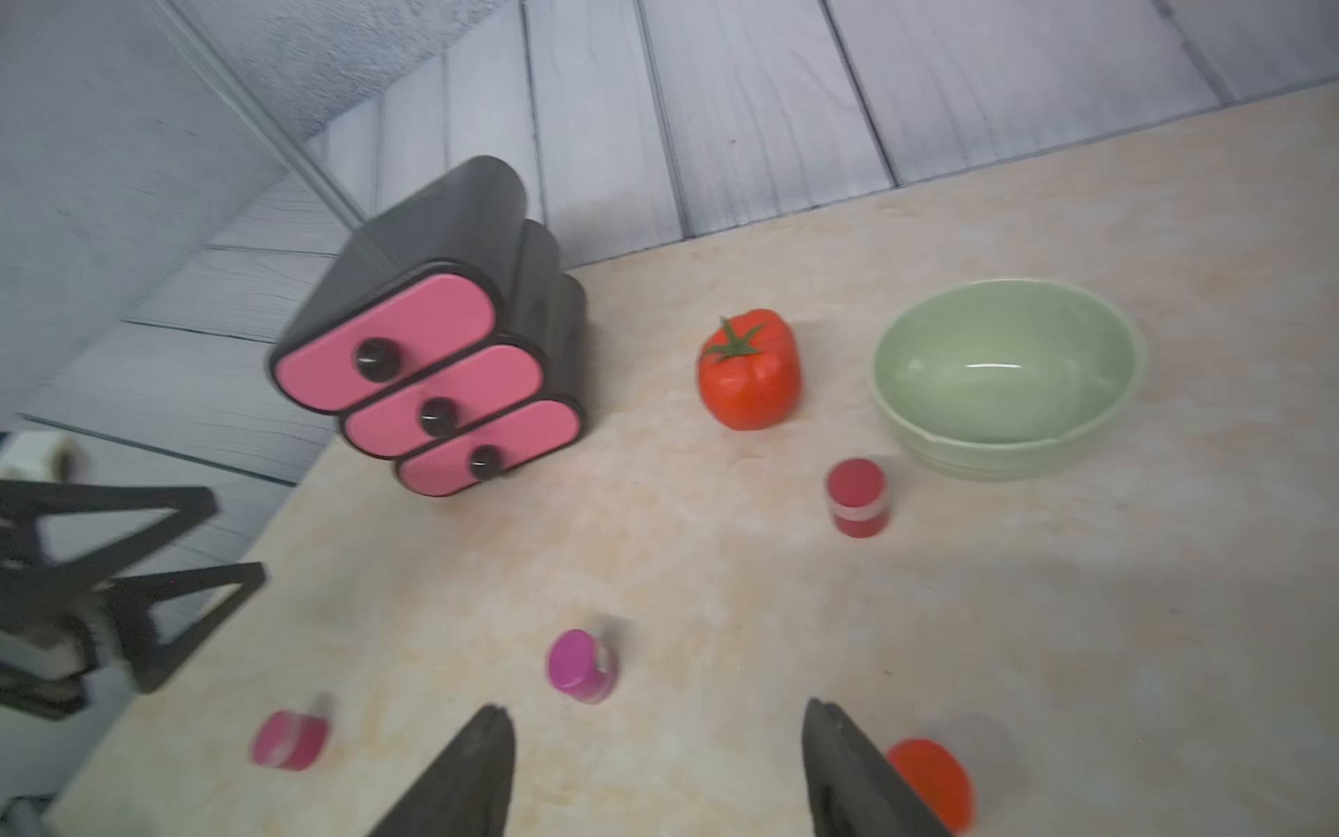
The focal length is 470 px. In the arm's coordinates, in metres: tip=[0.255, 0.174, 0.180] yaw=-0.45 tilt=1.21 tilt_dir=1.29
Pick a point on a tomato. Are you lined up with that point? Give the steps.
Tomato: at (746, 358)
Going straight down, the gripper lands at: (812, 803)
Error right in the image ≈ 0.011 m (as if seen from straight overhead; perspective puts the point's pixel left of the landing spot)
Error up in the image ≈ 0.219 m
Image right, in the arm's axes = (cos(yaw), sin(yaw)) = (cos(-0.45), sin(-0.45)) = (0.900, -0.435)
Image up, in the arm's axes = (-sin(yaw), cos(yaw)) = (0.435, 0.900)
Move = error right · image right + error up · image up = 0.011 · (0.900, -0.435) + 0.219 · (0.435, 0.900) = (0.105, 0.192) m
Goal = tip + move = (0.255, 0.174) + (0.105, 0.192) = (0.360, 0.366) m
Distance to move = √(0.105² + 0.192²) = 0.219 m
Lined up (within 0.02 m)? 0.219 ≥ 0.02, so no
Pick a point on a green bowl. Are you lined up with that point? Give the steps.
Green bowl: at (1006, 367)
Going straight down, the gripper lands at: (812, 803)
Error right in the image ≈ 0.154 m
Error up in the image ≈ 0.188 m
Image right, in the arm's axes = (cos(yaw), sin(yaw)) = (cos(-0.45), sin(-0.45)) = (0.900, -0.435)
Image up, in the arm's axes = (-sin(yaw), cos(yaw)) = (0.435, 0.900)
Move = error right · image right + error up · image up = 0.154 · (0.900, -0.435) + 0.188 · (0.435, 0.900) = (0.220, 0.102) m
Goal = tip + move = (0.255, 0.174) + (0.220, 0.102) = (0.475, 0.276) m
Distance to move = √(0.220² + 0.102²) = 0.242 m
Lined up (within 0.02 m)? 0.242 ≥ 0.02, so no
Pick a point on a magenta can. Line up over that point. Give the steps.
Magenta can: at (583, 667)
Going straight down, the gripper lands at: (812, 803)
Error right in the image ≈ -0.108 m
Error up in the image ≈ 0.059 m
Image right, in the arm's axes = (cos(yaw), sin(yaw)) = (cos(-0.45), sin(-0.45)) = (0.900, -0.435)
Image up, in the arm's axes = (-sin(yaw), cos(yaw)) = (0.435, 0.900)
Move = error right · image right + error up · image up = -0.108 · (0.900, -0.435) + 0.059 · (0.435, 0.900) = (-0.072, 0.100) m
Goal = tip + move = (0.255, 0.174) + (-0.072, 0.100) = (0.183, 0.274) m
Distance to move = √((-0.072)² + 0.100²) = 0.123 m
Lined up already (within 0.02 m)? 0.123 ≥ 0.02, so no
